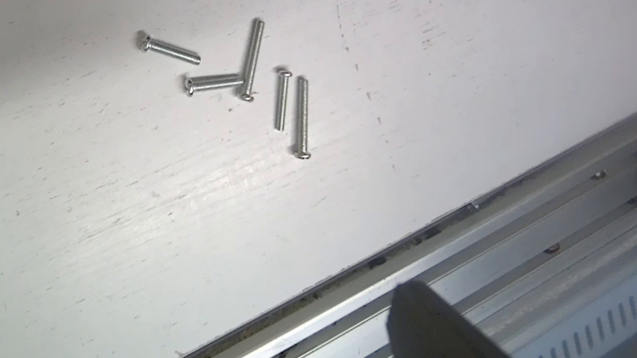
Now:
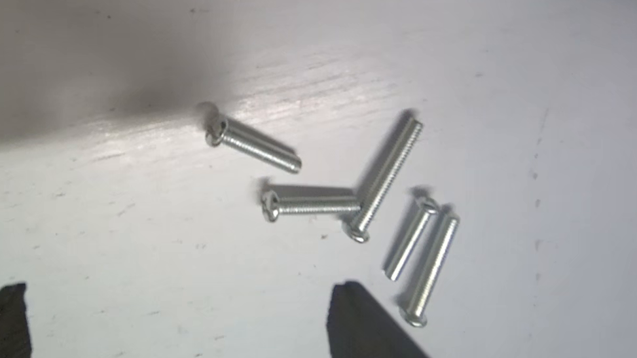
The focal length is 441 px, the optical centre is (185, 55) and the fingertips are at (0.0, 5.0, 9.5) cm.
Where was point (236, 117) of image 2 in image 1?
[156, 37]
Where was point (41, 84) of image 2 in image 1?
[43, 35]
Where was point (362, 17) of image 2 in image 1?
out of view
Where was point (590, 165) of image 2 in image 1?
[378, 37]
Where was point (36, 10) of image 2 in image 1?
out of view
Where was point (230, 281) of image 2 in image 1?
[178, 150]
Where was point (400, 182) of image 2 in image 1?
[264, 63]
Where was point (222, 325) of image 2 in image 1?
[181, 186]
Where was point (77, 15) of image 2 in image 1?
out of view
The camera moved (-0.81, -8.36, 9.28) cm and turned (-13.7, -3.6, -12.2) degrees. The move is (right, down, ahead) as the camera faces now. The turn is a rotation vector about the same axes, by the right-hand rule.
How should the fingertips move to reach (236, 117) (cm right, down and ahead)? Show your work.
Same point in image 1: (156, 37)
Lens distortion: small
Corrected for the turn = (156, 37) rotated by (13.7, 3.6, 12.2) degrees = (199, -74)
Shift in y = -74 - 117 = -191 px
Pixels from centre = -74 - 55 = -129 px
Depth = (focal length * move down - pixels from centre * move ahead) / shift = (441 * (-8.36) - (-129) * 9.28) / (-191) = (-3686.76 - (-1197.12)) / (-191) = -2489.64 / (-191) = 13.0 cm
Right of the camera = (x - centre x) * depth / focal length = (236 - 185) * 13.0 / 441 = 1.5 cm
Down from the camera = (y - centre y) * depth / focal length = (117 - 55) * 13.0 / 441 = 1.8 cm
From the fingertips = (right, down, depth) - fingertips = (1.5, 1.8, 13.0) - (0.0, 5.0, 9.5) = (1.5, -3.2, 3.5) cm
Would the fingertips close on that exact spot? no
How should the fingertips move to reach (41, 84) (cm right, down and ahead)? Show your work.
Same point in image 1: (43, 35)
Lens distortion: small
Corrected for the turn = (43, 35) rotated by (13.7, 3.6, 12.2) degrees = (86, -100)
Shift in y = -100 - 84 = -184 px
Pixels from centre = -100 - 55 = -155 px
Depth = (focal length * move down - pixels from centre * move ahead) / shift = (441 * (-8.36) - (-155) * 9.28) / (-184) = (-3686.76 - (-1438.4)) / (-184) = -2248.36 / (-184) = 12.2 cm
Right of the camera = (x - centre x) * depth / focal length = (41 - 185) * 12.2 / 441 = -4.0 cm
Down from the camera = (y - centre y) * depth / focal length = (84 - 55) * 12.2 / 441 = 0.8 cm
From the fingertips = (right, down, depth) - fingertips = (-4.0, 0.8, 12.2) - (0.0, 5.0, 9.5) = (-4.0, -4.2, 2.7) cm
Would the fingertips close on that exact spot? no
